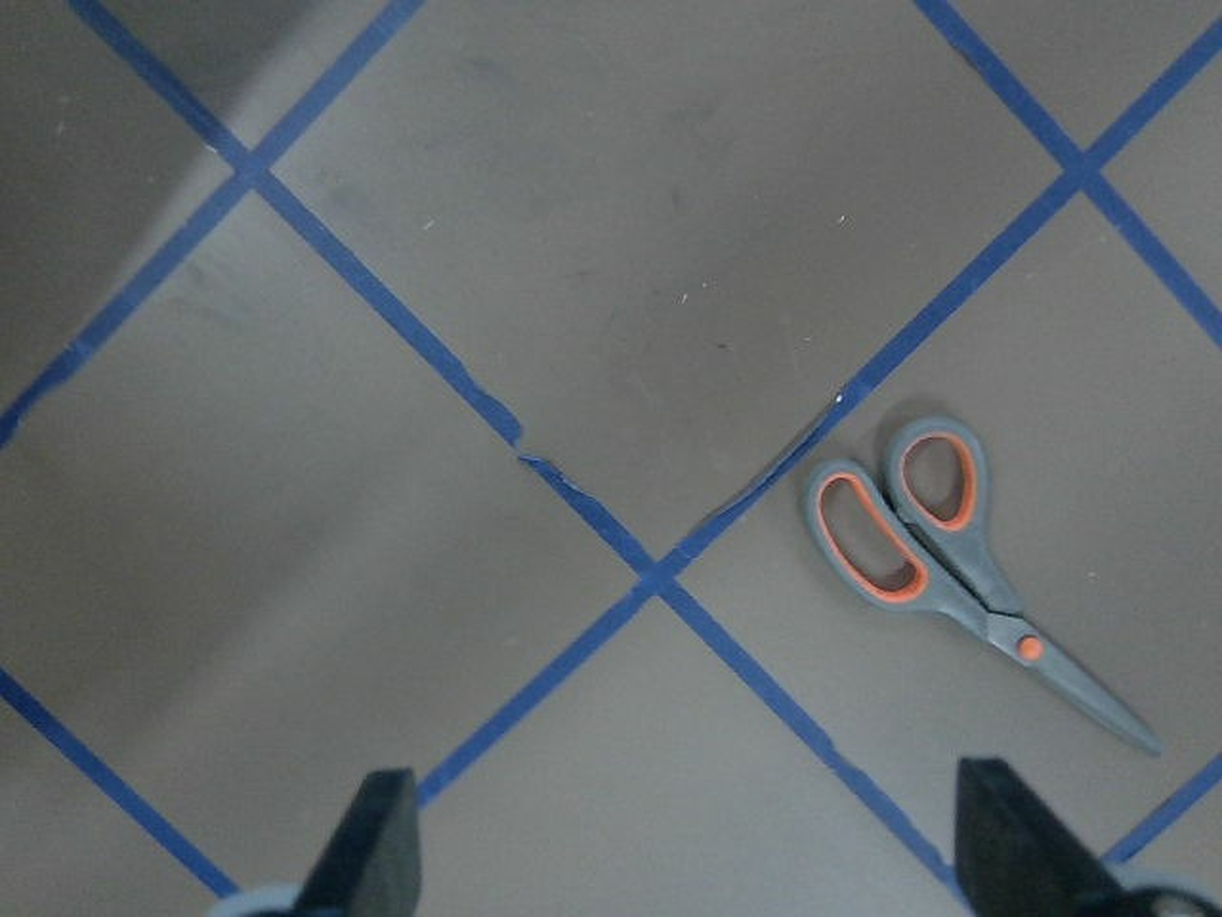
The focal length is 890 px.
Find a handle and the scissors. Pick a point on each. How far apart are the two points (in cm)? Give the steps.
Handle: pixel (957, 533), depth ~ 37.3 cm
Scissors: pixel (957, 581), depth ~ 38.2 cm
Difference across the image ~ 2.2 cm
Depth difference = 38.2 - 37.3 = 0.9 cm
Distance = sqrt(difference across the image**2 + depth difference**2) = sqrt(2.2**2 + 0.9**2) = 2.4 cm
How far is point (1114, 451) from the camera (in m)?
0.372
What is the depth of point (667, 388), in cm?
37.0
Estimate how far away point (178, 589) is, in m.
0.382
